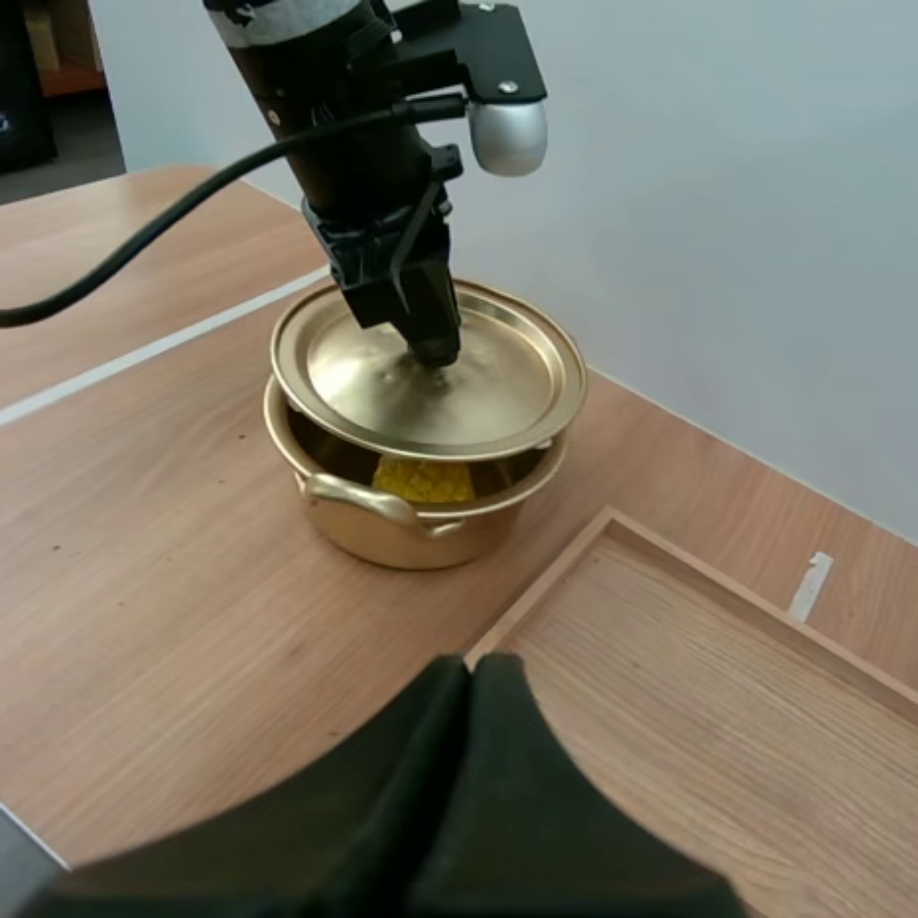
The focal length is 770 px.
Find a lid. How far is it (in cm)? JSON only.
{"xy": [515, 385], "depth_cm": 42.3}
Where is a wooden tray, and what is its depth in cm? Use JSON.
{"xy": [853, 808], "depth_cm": 36.9}
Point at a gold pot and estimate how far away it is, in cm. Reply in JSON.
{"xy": [450, 532], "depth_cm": 38.7}
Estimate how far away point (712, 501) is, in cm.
52.2
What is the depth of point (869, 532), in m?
0.532
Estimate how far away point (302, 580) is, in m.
0.406
